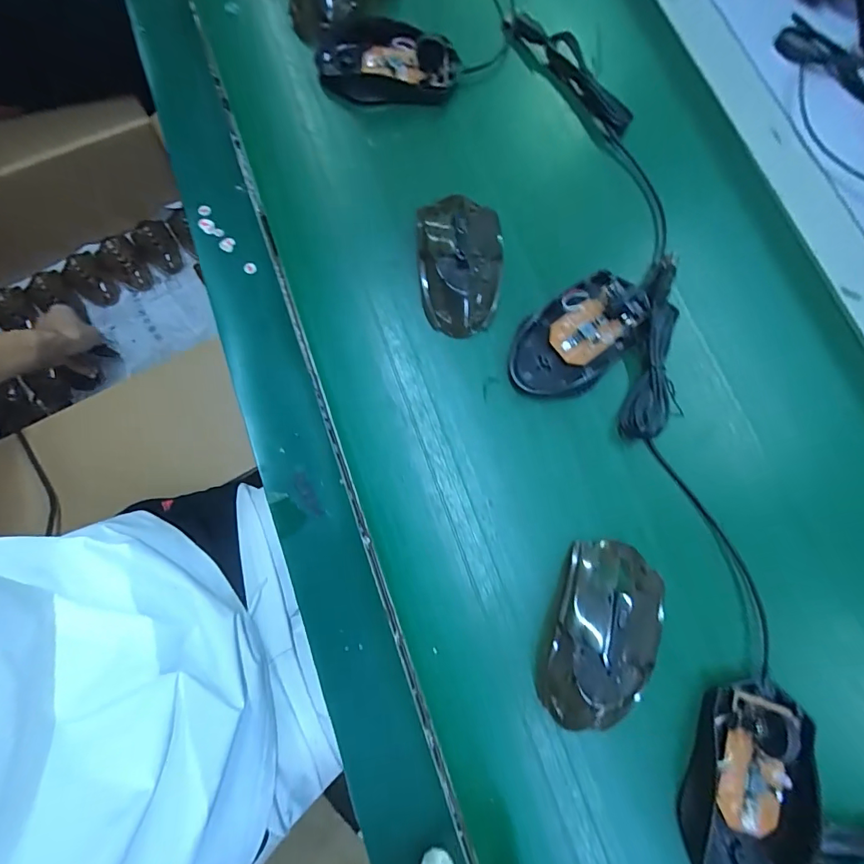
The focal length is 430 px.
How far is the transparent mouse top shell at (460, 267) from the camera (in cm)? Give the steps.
Opposite edges: (459, 194), (459, 339)
Real span ≈ 10.3 cm
Span in pixels = 339 − 194 = 145 px
Distance from the camera = focal length × real span ÷ span in pixels = 430 × 10.3 ÷ 145 = 30.5 cm
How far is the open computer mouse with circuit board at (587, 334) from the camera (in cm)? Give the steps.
Opposite edges: (520, 393), (631, 283)
Real span ≈ 10.9 cm
Span in pixels = √((631 − 520)² + (393 − 283)²) = 156 px
Distance from the camera = focal length × real span ÷ span in pixels = 430 × 10.9 ÷ 156 = 30.0 cm
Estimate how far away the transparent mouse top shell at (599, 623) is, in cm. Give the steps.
Opposite edges: (628, 544), (570, 731)
Real span ≈ 11.7 cm
Span in pixels = √((628 − 570)² + (731 − 544)²) = 196 px
Distance from the camera = focal length × real span ÷ span in pixels = 430 × 11.7 ÷ 196 = 25.7 cm
